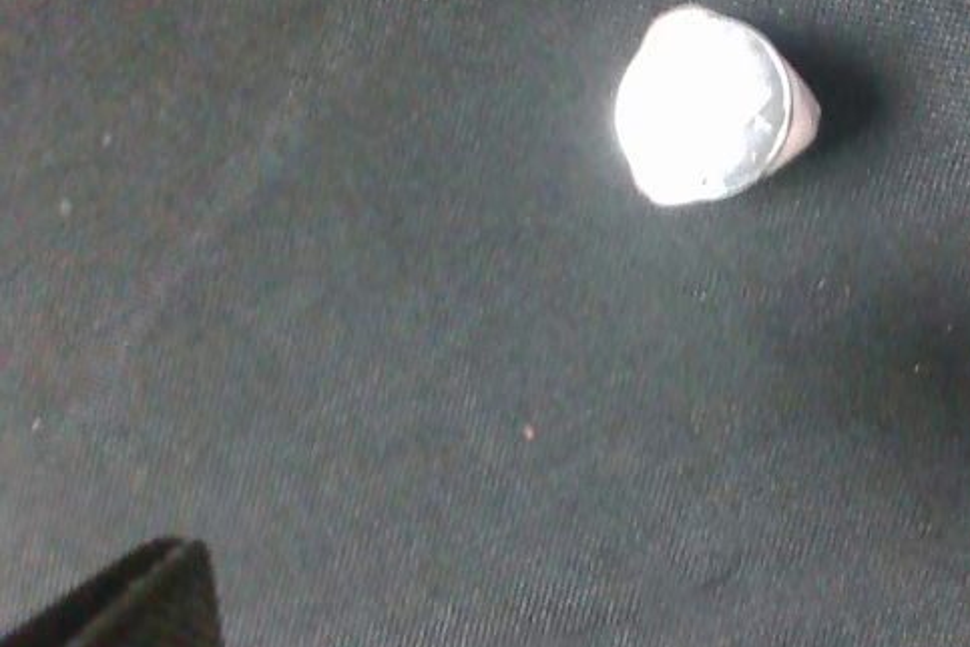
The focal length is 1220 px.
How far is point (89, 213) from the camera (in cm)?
33.1
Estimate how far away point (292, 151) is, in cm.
32.4
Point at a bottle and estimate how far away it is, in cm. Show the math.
Location: (701, 107)
Edge pixels: (628, 168), (774, 49)
Apparent size = sqrt((774 - 628)^2 + (168 - 49)^2) = 188 px
Physical size: about 3.7 cm
Depth = focal length * physical size / apparent size = 1220 * 3.7 / 188 = 24.0 cm
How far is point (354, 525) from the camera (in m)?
0.334
